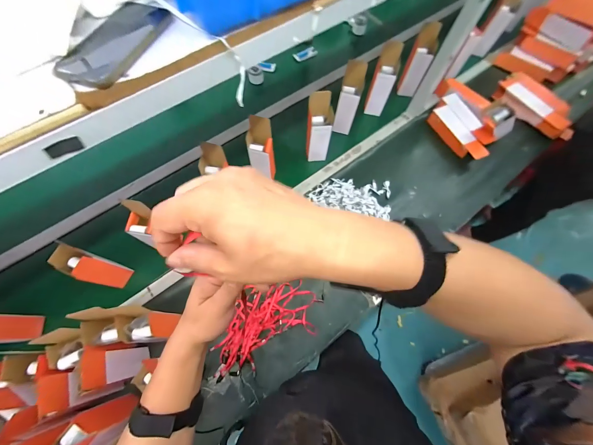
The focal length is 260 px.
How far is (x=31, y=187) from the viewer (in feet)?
2.816

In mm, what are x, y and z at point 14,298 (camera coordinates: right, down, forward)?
(-856, 230, 778)

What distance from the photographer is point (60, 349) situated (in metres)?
0.514

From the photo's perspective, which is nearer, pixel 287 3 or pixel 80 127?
pixel 80 127

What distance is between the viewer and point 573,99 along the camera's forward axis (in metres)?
1.125

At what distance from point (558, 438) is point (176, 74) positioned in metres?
0.502

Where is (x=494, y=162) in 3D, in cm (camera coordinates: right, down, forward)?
(69.2, -21.0, 89.4)

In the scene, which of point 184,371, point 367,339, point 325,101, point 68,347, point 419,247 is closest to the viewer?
point 419,247

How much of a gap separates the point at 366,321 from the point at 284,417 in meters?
1.130

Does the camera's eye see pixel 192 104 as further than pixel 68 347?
Yes

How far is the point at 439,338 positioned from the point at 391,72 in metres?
1.294

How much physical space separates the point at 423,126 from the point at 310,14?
0.773 metres

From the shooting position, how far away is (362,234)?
7.12 inches

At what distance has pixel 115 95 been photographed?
31.1 centimetres

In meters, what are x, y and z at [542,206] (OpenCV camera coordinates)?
(1.140, -0.076, 1.189)

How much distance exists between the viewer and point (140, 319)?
0.557 metres

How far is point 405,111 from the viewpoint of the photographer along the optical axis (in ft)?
3.284

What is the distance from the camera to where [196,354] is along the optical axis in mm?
317

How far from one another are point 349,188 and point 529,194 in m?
1.039

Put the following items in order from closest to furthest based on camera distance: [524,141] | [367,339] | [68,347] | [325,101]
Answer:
[68,347] < [325,101] < [524,141] < [367,339]

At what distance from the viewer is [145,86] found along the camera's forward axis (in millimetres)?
323

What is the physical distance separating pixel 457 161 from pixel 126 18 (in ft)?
3.318

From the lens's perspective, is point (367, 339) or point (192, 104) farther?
point (367, 339)
